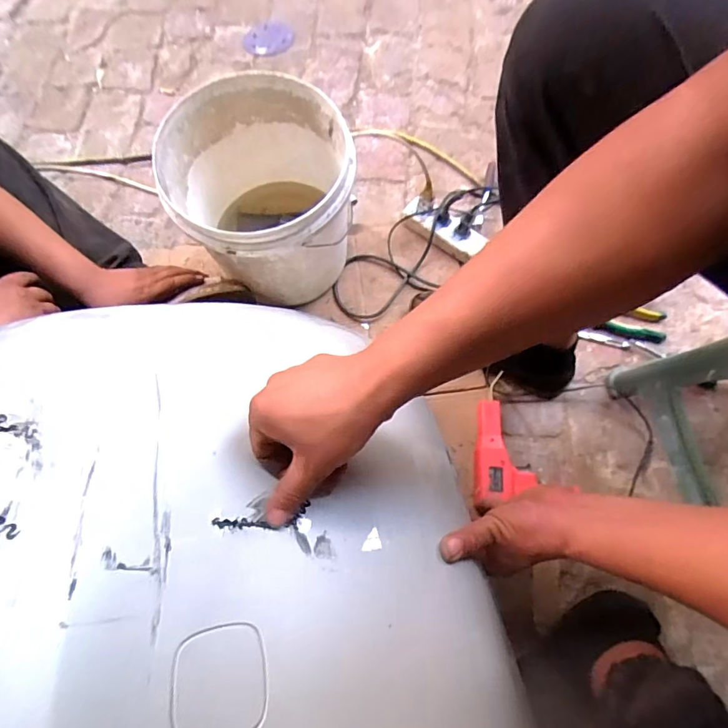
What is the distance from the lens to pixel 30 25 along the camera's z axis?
1081mm

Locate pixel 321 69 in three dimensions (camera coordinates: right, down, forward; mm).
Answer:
(-93, -650, 1002)

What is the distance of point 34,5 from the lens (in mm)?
1096

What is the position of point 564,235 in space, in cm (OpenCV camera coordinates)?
(11.7, -7.5, 26.4)

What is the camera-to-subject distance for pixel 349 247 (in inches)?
32.09

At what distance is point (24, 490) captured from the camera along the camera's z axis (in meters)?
0.269

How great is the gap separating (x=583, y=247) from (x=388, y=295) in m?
0.539

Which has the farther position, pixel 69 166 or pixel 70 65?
pixel 70 65

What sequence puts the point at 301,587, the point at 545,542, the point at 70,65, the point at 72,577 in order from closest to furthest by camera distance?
the point at 72,577 < the point at 301,587 < the point at 545,542 < the point at 70,65

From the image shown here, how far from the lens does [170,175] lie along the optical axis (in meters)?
0.624

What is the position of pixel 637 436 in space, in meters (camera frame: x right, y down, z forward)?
(0.434, 0.114, 0.720)

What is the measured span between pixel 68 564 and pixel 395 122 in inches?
38.07

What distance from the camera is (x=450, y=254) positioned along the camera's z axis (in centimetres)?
82.3

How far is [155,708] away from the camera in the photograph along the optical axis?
0.257 m

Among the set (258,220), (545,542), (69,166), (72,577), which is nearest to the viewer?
(72,577)

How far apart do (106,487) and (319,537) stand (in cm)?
16.1

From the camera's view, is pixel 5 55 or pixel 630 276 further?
pixel 5 55

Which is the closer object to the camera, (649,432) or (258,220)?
(649,432)

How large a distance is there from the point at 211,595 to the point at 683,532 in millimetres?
335

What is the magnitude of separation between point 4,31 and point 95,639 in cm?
143.1

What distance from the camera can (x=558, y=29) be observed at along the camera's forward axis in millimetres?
313

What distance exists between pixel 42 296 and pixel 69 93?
662 millimetres

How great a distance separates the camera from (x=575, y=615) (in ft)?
1.970
